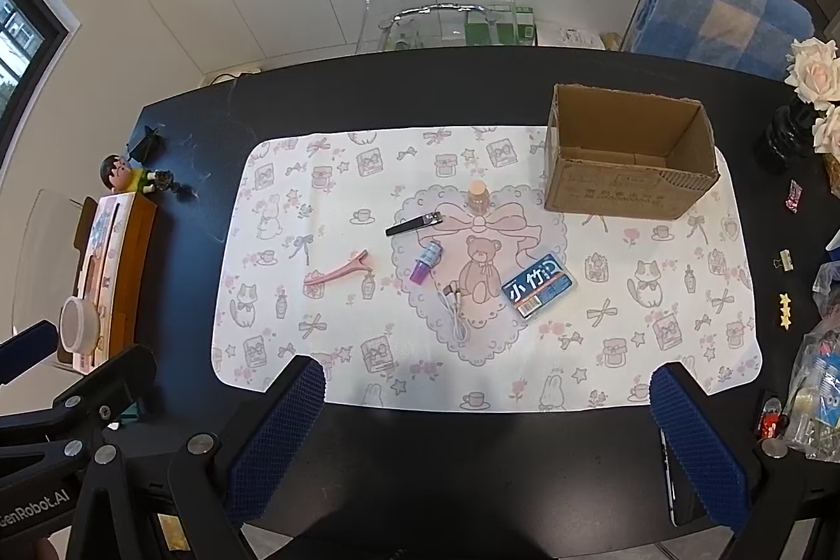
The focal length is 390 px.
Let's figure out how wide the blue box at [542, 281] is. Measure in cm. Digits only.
5.2
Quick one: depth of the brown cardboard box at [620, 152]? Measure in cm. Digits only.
51.5
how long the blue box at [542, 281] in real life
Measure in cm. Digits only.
7.9
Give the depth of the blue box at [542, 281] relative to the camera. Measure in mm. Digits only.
487
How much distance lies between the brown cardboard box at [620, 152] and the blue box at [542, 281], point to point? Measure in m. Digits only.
0.218
